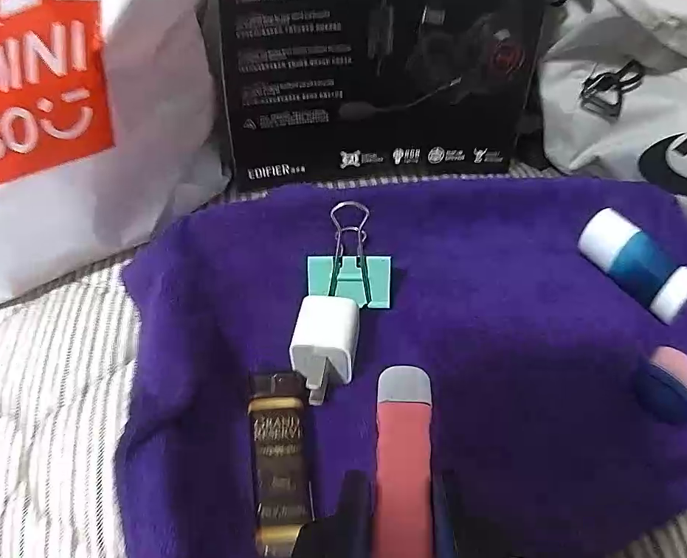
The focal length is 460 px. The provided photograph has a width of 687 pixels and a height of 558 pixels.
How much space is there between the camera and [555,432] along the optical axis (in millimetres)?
176

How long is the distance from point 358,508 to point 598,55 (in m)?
0.343

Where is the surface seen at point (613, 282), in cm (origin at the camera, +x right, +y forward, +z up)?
(16.5, 24.5, 0.4)

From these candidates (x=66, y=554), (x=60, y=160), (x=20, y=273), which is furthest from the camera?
(x=20, y=273)

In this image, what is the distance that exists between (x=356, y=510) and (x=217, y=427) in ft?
0.307

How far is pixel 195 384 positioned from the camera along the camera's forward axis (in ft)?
0.552

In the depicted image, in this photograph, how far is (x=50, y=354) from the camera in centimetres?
22.4

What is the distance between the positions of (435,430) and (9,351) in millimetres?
257

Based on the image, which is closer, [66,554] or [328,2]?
[66,554]

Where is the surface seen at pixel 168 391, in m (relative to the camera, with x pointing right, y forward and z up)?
(-0.067, 0.159, -0.040)

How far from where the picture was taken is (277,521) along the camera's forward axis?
0.145 metres

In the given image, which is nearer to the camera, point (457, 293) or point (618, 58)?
point (457, 293)

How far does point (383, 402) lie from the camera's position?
126 millimetres

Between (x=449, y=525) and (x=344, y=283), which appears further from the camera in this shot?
(x=344, y=283)

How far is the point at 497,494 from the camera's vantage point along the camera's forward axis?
6.18 inches

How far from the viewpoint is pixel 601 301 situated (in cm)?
23.4

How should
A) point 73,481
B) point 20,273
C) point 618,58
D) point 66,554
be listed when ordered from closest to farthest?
point 66,554, point 73,481, point 20,273, point 618,58

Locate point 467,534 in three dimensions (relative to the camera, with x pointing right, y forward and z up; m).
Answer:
(0.025, 0.079, -0.052)

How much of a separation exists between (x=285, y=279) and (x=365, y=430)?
94 millimetres

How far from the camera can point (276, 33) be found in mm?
246

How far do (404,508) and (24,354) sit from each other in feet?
0.802

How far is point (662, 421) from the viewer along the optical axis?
0.175m
